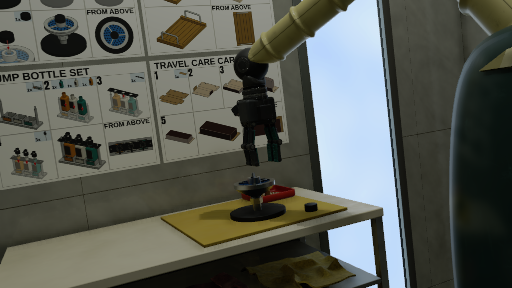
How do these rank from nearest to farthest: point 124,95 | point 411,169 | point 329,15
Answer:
1. point 329,15
2. point 124,95
3. point 411,169

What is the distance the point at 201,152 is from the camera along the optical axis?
4.553ft

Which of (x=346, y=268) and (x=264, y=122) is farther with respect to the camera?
(x=346, y=268)

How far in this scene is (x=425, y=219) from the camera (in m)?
1.76

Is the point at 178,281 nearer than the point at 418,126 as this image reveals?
Yes

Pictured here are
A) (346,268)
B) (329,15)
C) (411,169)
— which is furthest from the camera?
(411,169)

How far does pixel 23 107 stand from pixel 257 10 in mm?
742

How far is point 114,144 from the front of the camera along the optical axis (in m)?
1.28

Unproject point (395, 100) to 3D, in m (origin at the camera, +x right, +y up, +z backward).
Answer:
(0.514, 0.160, -1.676)

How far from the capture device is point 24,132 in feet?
3.92

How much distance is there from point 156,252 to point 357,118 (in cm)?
94.4

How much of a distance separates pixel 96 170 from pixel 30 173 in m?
0.17

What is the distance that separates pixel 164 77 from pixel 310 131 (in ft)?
1.70

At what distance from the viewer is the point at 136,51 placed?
4.273 ft

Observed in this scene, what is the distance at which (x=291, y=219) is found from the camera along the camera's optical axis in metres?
1.07

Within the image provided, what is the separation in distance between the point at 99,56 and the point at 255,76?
46.9 centimetres

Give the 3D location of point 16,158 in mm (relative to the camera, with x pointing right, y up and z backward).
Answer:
(-625, -38, -1188)

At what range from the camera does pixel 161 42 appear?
133.0cm

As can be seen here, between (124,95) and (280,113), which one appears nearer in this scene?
(124,95)

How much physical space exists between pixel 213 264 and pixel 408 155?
0.84m

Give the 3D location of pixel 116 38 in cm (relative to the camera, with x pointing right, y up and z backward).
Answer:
(-39.2, 29.7, -127.9)

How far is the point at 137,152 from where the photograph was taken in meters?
1.31

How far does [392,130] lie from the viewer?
1.69 m
